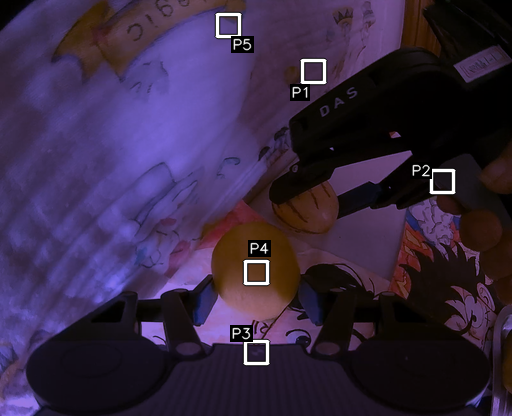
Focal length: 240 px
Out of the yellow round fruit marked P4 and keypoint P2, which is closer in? keypoint P2
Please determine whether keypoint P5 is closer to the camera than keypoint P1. Yes
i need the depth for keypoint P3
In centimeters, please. 5.8
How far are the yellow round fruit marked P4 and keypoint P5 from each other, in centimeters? 11.1
